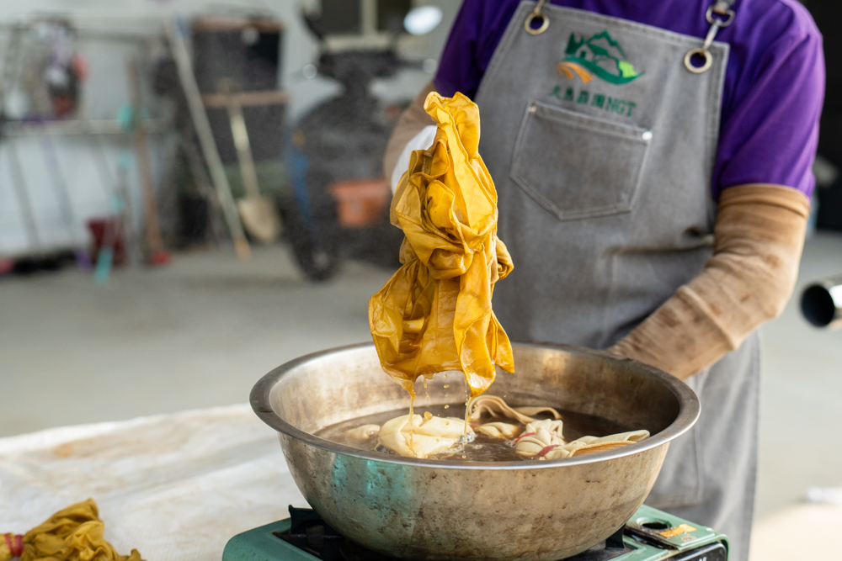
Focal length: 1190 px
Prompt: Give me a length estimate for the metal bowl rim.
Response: 14.9 in

